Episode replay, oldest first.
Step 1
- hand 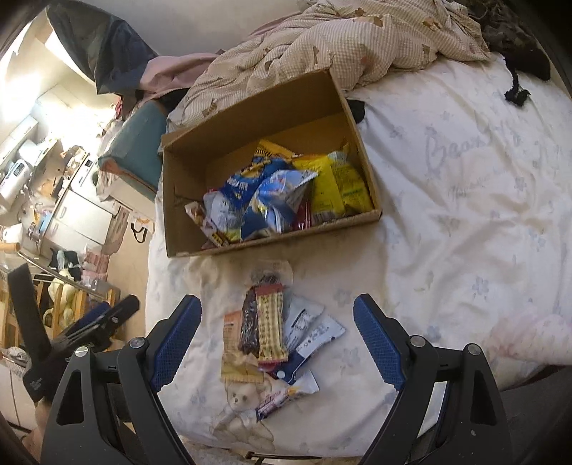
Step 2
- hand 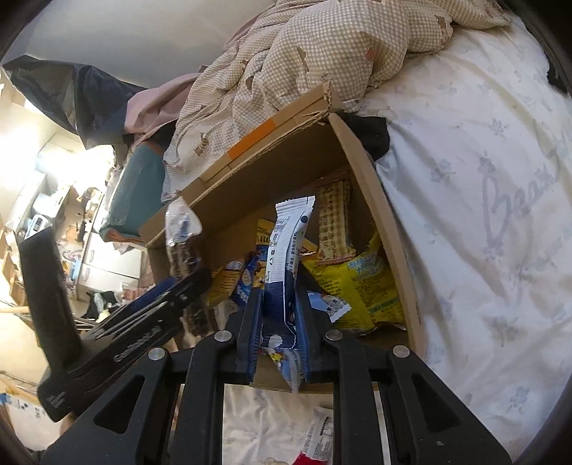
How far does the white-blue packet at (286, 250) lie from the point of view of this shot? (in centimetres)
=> 12.3 cm.
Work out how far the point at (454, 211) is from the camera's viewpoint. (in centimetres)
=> 16.5 cm.
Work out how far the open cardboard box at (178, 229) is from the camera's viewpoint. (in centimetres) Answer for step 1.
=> 31.7 cm.
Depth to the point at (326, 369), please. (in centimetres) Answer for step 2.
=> 6.2 cm.
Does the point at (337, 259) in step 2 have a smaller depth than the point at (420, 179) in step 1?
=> Yes.
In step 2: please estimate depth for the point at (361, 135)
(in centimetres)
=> 25.3 cm.
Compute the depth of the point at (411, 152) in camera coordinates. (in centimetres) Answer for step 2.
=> 21.1 cm.
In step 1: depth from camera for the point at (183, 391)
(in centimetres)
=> 26.7 cm.
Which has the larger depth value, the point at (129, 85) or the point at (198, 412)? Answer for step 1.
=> The point at (129, 85).
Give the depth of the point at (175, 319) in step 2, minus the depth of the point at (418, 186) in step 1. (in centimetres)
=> -12.2 cm.
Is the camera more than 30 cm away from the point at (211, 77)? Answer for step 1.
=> Yes.
